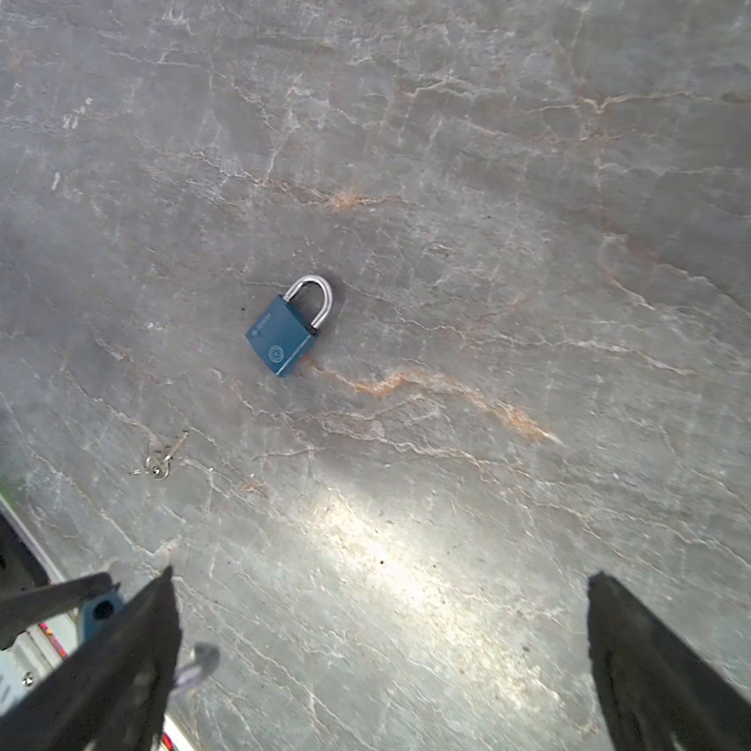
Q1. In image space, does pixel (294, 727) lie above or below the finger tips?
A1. Below

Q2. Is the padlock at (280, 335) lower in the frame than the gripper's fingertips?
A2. No

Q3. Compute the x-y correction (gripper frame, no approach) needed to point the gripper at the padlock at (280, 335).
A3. 0.061 meters to the left, 0.039 meters down

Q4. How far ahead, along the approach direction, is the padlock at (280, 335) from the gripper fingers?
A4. About 0.199 meters

